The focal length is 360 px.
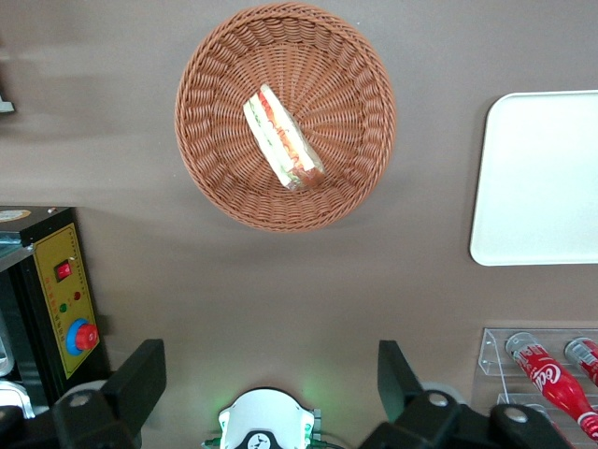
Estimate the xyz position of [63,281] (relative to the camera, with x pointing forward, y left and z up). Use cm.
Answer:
(56.4, 37.4, -8.1)

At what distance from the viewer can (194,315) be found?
654 millimetres

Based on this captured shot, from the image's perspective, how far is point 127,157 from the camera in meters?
0.559

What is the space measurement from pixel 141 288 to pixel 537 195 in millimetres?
673

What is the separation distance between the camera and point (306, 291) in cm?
63.1

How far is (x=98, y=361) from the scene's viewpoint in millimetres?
675

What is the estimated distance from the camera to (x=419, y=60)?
500 millimetres

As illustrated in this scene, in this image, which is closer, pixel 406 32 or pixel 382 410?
pixel 406 32

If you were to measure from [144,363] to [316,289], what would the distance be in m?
0.511

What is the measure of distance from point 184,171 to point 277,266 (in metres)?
0.214

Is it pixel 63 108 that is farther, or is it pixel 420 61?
pixel 63 108

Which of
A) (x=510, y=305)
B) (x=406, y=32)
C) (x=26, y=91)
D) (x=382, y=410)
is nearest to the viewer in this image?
(x=406, y=32)

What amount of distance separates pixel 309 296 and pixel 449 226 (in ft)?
0.854

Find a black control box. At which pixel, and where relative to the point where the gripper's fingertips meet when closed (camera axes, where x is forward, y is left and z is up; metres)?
[55,290], offset (0.384, 0.362, -0.040)

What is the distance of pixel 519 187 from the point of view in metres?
0.556

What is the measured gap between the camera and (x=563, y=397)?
55.7 cm

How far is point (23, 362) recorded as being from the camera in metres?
0.526

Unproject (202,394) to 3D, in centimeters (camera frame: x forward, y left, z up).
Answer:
(71.8, 19.8, -32.8)
